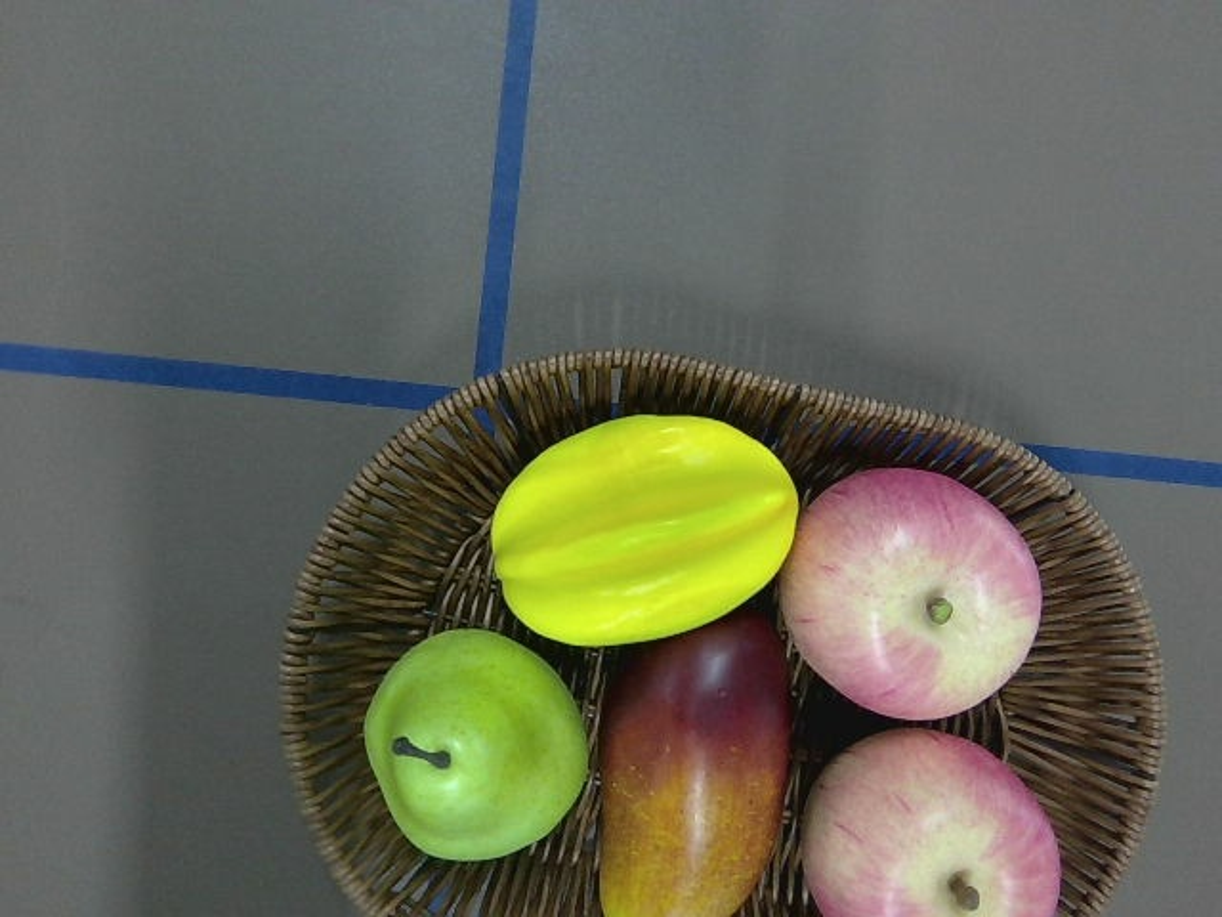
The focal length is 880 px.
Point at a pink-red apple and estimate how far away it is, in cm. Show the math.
Location: (909, 577)
Endpoints: (815, 498), (1001, 685)
Apparent span = sqrt((1001 - 815)^2 + (685 - 498)^2) = 264 px
Real span: about 8.3 cm
Depth = focal length * real span / apparent span = 880 * 8.3 / 264 = 27.7 cm
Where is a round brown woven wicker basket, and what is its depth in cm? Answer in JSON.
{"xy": [396, 572], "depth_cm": 31.5}
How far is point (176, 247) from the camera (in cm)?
32.5
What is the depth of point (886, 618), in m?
0.274
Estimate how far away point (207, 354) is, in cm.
32.8
